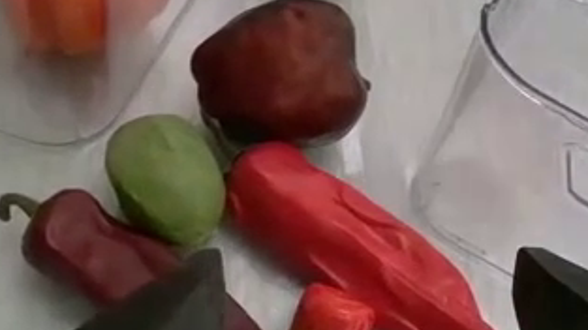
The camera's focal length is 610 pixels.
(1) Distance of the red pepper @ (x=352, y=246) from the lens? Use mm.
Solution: 239
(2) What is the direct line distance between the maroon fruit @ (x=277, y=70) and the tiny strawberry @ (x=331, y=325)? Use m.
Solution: 0.102
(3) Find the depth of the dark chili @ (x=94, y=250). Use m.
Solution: 0.214
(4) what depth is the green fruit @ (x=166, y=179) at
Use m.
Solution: 0.228
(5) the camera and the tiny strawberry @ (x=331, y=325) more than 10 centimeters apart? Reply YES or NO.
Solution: YES
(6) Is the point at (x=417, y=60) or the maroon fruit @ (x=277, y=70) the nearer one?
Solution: maroon fruit @ (x=277, y=70)
